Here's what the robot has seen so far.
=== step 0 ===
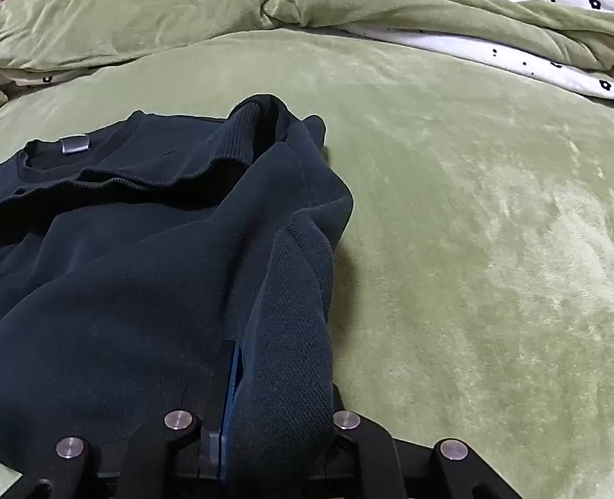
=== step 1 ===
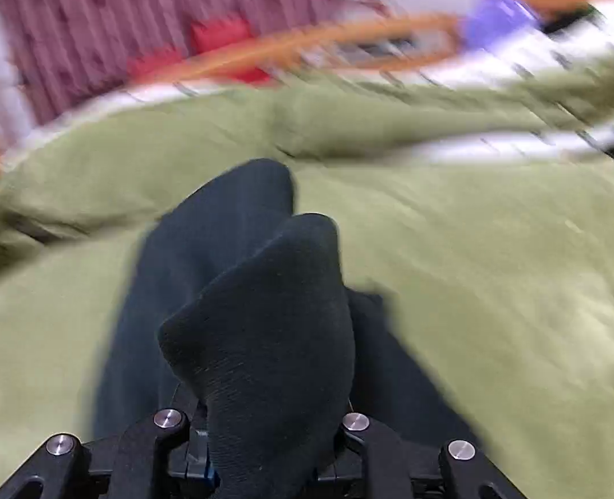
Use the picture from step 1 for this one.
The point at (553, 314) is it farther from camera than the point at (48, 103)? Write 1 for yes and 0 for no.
0
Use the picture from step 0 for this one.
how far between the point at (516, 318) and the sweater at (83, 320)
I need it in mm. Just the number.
222
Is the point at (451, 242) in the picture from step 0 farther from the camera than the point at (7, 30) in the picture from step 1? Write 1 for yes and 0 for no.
0
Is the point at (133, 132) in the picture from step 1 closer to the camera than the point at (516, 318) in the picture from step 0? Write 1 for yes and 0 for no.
0
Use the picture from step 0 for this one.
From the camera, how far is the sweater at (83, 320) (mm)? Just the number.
126
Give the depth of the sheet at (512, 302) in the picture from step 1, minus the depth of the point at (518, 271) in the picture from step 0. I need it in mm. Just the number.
101
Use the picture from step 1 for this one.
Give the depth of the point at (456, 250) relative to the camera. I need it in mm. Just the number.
382
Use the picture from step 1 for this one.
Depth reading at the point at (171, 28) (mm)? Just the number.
1883
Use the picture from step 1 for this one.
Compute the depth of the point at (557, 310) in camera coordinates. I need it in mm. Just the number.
274
